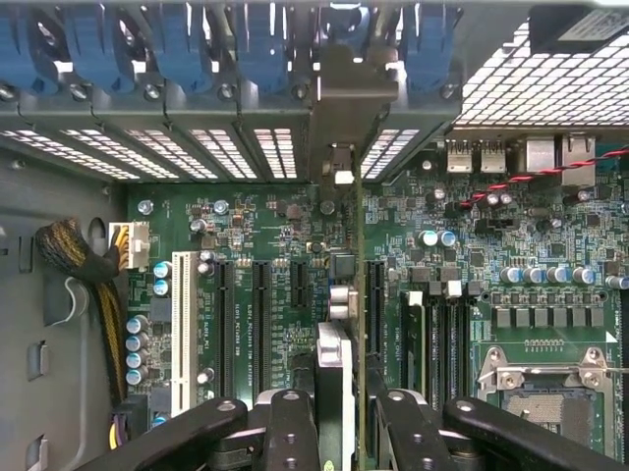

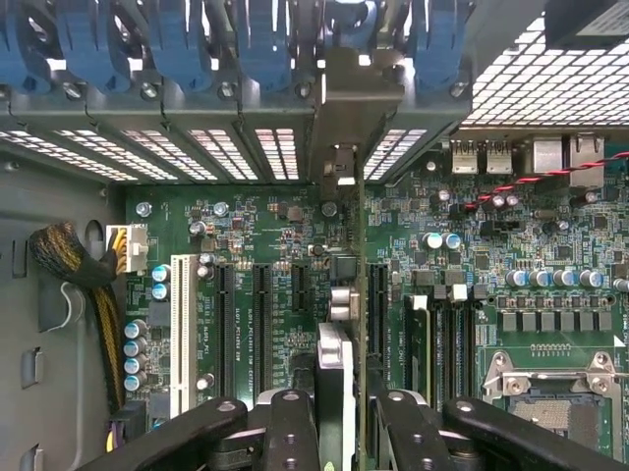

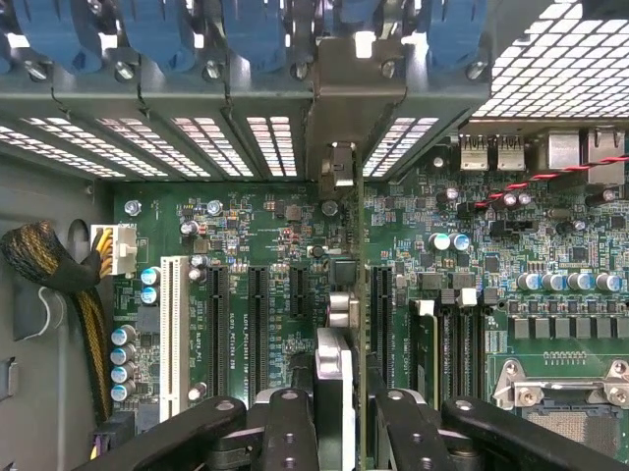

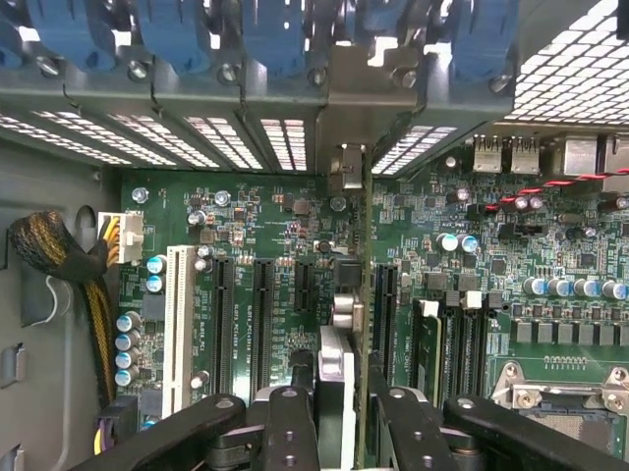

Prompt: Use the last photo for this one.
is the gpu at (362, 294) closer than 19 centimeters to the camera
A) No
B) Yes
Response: B

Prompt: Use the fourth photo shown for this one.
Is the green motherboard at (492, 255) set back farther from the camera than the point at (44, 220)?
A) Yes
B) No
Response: A

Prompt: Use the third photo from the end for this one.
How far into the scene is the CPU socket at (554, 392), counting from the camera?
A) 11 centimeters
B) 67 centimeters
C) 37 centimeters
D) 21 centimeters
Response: D

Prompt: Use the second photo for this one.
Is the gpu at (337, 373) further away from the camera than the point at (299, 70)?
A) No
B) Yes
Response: B

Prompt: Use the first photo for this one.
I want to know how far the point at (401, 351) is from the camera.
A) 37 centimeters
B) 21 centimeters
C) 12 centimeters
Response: B

